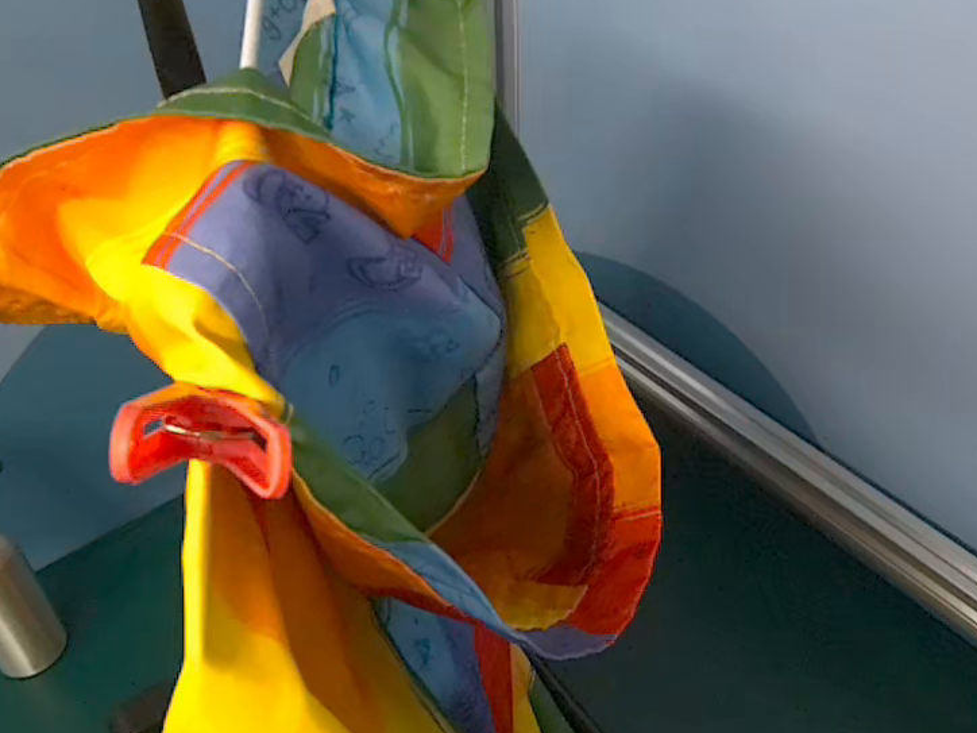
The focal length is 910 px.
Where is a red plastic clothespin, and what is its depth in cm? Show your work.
Pixel: (200, 446)
Edge pixels: (113, 429), (289, 448)
Span in the image = √((289 - 113)² + (448 - 429)²) = 177 px
Real span ≈ 3.5 cm
Distance from the camera = focal length · real span / span in the image = 910 · 3.5 / 177 = 18.0 cm
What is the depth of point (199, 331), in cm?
19.9
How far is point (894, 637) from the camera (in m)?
0.663
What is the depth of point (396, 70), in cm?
27.4
